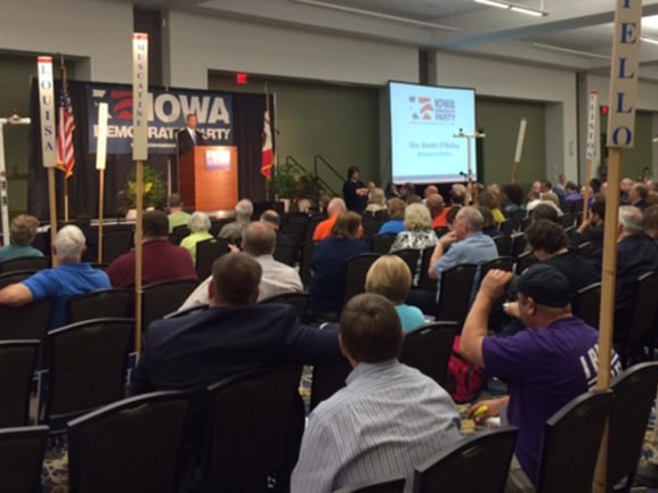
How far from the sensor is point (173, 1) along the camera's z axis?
41.5ft

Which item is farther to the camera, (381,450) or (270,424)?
(270,424)

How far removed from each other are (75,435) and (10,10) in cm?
1094

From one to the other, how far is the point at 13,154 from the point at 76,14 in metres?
2.43

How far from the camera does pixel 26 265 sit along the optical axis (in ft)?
18.4

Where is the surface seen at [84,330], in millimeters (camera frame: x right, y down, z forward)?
(-1033, 358, 3294)

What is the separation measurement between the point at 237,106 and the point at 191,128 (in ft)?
4.32

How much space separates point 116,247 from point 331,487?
6805 mm

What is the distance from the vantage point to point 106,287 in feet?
14.5

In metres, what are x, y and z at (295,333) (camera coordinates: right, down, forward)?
(-0.12, 0.32, 2.80)

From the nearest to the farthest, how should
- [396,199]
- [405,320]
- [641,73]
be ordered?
1. [405,320]
2. [396,199]
3. [641,73]

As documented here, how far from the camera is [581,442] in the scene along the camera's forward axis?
2163 millimetres

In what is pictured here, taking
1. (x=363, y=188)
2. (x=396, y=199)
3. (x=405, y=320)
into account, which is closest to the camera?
(x=405, y=320)

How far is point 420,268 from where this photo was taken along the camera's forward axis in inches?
244

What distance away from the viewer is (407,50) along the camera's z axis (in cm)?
1738

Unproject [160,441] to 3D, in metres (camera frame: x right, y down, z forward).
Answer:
(-0.51, 0.59, 2.33)

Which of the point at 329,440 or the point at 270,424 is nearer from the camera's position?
the point at 329,440

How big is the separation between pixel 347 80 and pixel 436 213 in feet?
28.1

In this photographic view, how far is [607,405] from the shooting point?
220 centimetres

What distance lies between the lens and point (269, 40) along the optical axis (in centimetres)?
1475

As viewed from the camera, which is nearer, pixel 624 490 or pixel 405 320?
pixel 624 490

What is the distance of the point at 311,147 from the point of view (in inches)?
662

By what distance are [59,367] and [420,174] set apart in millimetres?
14507
